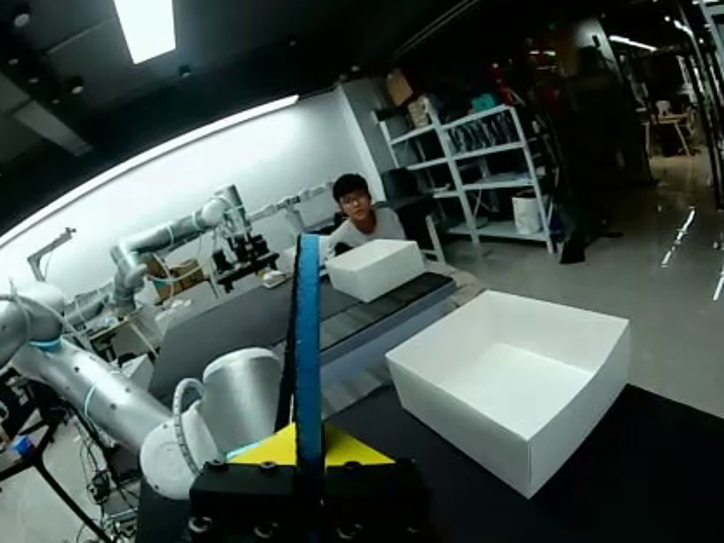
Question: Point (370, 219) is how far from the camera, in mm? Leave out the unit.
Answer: 2037

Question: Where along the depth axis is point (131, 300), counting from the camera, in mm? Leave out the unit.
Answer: 1301

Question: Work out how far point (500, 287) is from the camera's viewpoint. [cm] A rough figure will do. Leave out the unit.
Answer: 294

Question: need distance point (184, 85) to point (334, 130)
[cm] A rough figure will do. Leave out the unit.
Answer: 213

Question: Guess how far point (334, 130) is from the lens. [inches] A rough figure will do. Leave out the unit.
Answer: 189

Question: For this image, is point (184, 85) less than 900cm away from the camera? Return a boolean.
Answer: True

